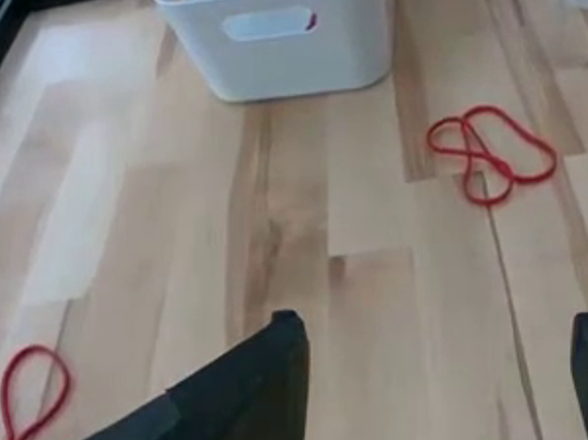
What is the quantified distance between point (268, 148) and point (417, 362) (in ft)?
0.58

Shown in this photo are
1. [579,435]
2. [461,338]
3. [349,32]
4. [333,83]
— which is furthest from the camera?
[333,83]

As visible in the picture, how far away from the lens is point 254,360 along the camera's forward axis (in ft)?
0.28

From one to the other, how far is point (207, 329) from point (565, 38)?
28.6cm

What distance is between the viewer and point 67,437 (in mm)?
308

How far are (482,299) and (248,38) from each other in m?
0.21

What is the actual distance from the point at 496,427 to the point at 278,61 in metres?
0.25

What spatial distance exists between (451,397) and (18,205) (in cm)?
30.2

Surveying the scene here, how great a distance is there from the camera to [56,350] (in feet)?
1.13

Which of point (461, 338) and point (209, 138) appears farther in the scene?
point (209, 138)

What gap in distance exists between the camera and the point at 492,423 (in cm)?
25.3

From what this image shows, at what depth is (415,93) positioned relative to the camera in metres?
0.40

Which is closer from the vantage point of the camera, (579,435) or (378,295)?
(579,435)

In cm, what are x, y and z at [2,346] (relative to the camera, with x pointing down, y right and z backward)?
(6.6, -15.0, -35.5)

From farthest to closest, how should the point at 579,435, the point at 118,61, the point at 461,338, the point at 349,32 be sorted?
1. the point at 118,61
2. the point at 349,32
3. the point at 461,338
4. the point at 579,435

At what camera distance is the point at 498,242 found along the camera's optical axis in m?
0.31

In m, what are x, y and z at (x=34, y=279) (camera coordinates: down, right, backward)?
(0.034, -0.144, -0.382)

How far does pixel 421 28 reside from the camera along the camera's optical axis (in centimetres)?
43.9

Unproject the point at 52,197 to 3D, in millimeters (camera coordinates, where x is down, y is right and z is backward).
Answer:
(-14, -150, -425)

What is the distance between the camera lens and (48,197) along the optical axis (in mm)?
427

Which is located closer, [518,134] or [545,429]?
[545,429]

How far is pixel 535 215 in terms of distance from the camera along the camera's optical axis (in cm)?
31.2

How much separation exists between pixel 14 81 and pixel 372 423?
410mm
